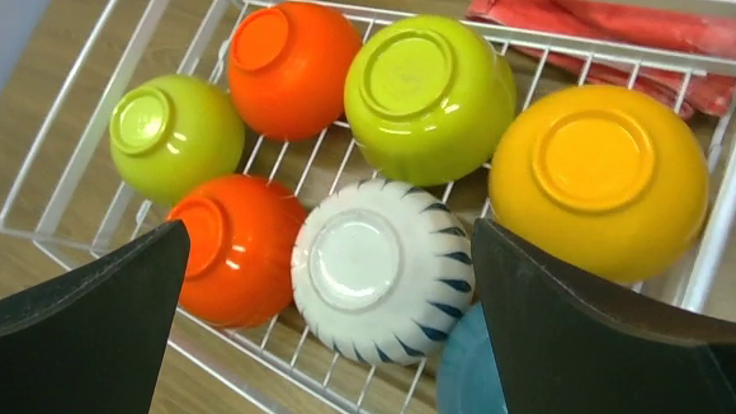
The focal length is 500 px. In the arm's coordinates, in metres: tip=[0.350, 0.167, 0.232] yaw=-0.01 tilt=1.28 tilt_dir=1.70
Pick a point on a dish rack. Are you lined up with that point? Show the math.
Dish rack: pixel (390, 398)
Where the gripper would land if it went straight down: (439, 287)
Error right in the picture ≈ -0.060 m
Error up in the picture ≈ -0.059 m
Picture right, in the arm's axes = (cos(yaw), sin(yaw)) = (cos(-0.01), sin(-0.01)) = (1.000, -0.010)
Picture up, in the arm's axes = (-sin(yaw), cos(yaw)) = (0.010, 1.000)
Move = error right * picture right + error up * picture up = -0.060 * (1.000, -0.010) + (-0.059) * (0.010, 1.000) = (-0.061, -0.058) m
Goal = tip + move = (0.350, 0.167) + (-0.061, -0.058) = (0.289, 0.109) m
Length of the move = sqrt((-0.061)^2 + (-0.058)^2) = 0.084 m
Lined up (within 0.02 m)? 0.084 >= 0.02, so no
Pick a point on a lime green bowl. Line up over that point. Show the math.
Lime green bowl: pixel (429, 95)
Where the gripper would land if it went straight down: (439, 287)
Error right in the picture ≈ 0.007 m
Error up in the picture ≈ 0.104 m
Picture right, in the arm's axes = (cos(yaw), sin(yaw)) = (cos(-0.01), sin(-0.01)) = (1.000, -0.010)
Picture up, in the arm's axes = (-sin(yaw), cos(yaw)) = (0.010, 1.000)
Move = error right * picture right + error up * picture up = 0.007 * (1.000, -0.010) + 0.104 * (0.010, 1.000) = (0.008, 0.104) m
Goal = tip + move = (0.350, 0.167) + (0.008, 0.104) = (0.358, 0.271) m
Length of the move = sqrt(0.008^2 + 0.104^2) = 0.104 m
Lined up already (within 0.02 m)? 0.104 >= 0.02, so no
